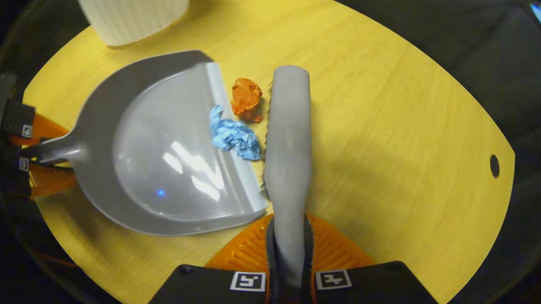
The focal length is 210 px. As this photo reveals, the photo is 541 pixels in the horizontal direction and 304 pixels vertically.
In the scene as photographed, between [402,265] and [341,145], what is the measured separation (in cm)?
14.0

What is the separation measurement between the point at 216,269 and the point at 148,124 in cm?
16.7

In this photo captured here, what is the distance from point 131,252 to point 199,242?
7.5cm

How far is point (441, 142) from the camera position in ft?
0.655

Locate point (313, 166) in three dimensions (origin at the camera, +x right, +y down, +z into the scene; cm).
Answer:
(3.7, 1.4, 17.7)

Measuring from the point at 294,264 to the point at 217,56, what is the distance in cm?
23.8

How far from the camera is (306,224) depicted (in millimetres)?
119

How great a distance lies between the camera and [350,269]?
6.7 centimetres

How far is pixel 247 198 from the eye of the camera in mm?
163

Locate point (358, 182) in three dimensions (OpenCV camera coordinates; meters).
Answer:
(0.080, 0.032, 0.175)

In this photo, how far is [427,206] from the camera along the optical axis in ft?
0.561

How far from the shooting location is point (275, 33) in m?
0.235

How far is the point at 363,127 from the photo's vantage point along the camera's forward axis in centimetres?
19.5

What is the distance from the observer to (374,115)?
7.91 inches

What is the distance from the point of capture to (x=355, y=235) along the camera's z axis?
6.26 inches

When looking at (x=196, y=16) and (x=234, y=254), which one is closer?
(x=234, y=254)

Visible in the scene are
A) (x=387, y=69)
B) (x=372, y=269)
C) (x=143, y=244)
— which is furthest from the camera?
(x=387, y=69)

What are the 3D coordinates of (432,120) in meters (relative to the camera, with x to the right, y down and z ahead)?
(0.212, -0.047, 0.209)

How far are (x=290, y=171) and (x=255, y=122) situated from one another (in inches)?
3.40

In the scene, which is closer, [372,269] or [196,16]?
[372,269]

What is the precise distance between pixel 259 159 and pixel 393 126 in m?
0.152

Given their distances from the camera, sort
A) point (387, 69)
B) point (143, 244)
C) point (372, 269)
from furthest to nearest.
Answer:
1. point (387, 69)
2. point (143, 244)
3. point (372, 269)

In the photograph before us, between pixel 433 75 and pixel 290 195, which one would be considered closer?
pixel 290 195
